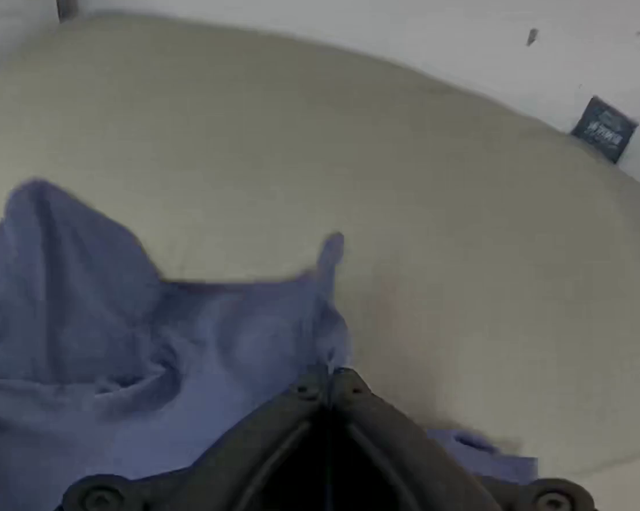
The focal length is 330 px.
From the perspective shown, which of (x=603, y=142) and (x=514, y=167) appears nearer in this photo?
(x=514, y=167)

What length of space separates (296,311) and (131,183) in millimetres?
235

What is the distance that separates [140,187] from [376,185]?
0.874 feet

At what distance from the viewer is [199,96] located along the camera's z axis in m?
0.446

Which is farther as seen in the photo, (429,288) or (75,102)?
(75,102)

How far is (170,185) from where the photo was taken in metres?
0.325

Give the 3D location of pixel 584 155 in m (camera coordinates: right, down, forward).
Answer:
(0.612, -0.220, 0.565)

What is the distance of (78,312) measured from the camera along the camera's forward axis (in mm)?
209

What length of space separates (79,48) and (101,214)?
68.7cm

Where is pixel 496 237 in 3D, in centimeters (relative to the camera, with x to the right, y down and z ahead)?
(20.7, -1.8, 34.6)

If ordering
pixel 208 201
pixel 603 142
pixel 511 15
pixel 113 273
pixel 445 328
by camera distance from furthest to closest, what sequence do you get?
1. pixel 603 142
2. pixel 511 15
3. pixel 208 201
4. pixel 445 328
5. pixel 113 273

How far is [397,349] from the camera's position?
0.833 feet

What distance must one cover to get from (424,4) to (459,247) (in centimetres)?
63.9

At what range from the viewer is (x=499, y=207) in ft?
1.249

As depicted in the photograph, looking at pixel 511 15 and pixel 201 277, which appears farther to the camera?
pixel 511 15

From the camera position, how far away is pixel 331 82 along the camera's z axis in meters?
0.541

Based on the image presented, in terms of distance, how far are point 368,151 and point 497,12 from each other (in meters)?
0.553

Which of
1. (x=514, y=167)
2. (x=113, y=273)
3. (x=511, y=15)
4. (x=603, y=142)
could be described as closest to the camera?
(x=113, y=273)

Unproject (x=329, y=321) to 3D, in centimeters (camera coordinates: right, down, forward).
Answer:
(0.7, 5.2, 25.5)

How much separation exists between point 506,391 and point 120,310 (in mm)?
319

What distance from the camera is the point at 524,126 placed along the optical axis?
57.7cm

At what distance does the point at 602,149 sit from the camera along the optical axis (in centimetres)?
64.1

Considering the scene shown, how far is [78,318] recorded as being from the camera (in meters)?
0.206
